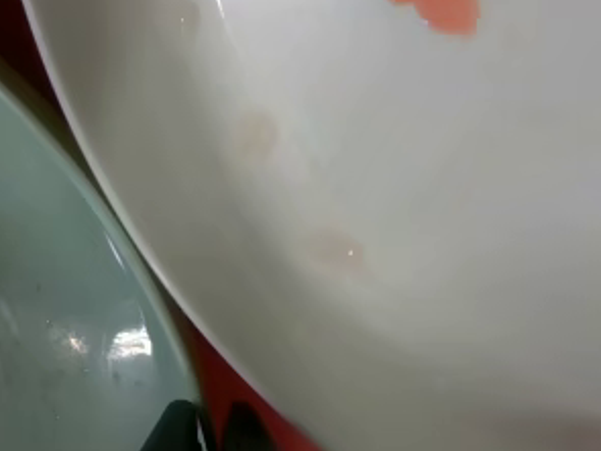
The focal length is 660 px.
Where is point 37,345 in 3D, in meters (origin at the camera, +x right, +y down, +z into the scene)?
(-0.048, 0.022, 0.116)

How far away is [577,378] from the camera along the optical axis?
0.102m

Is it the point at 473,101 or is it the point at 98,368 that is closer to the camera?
the point at 473,101

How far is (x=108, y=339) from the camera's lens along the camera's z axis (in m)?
0.112

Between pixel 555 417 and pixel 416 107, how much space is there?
48 millimetres

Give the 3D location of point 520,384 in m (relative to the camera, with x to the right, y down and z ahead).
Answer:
(0.031, 0.022, 0.099)

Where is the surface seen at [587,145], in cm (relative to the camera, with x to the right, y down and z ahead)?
(3.7, -1.1, 9.1)

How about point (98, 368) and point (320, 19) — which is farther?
point (98, 368)

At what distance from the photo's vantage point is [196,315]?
10.4cm

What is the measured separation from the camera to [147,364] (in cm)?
11.2

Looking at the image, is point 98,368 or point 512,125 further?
point 98,368

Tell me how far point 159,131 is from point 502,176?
4.8 centimetres

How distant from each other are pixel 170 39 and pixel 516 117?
0.155ft

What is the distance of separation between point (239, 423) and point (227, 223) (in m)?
0.029

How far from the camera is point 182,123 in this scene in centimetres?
9.3

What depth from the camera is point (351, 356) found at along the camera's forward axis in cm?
10.1

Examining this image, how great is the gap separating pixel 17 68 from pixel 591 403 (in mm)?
99

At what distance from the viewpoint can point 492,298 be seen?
101mm

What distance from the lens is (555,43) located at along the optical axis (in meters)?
0.086

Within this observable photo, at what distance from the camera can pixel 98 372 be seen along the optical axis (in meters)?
0.115

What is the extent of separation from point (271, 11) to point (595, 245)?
54mm
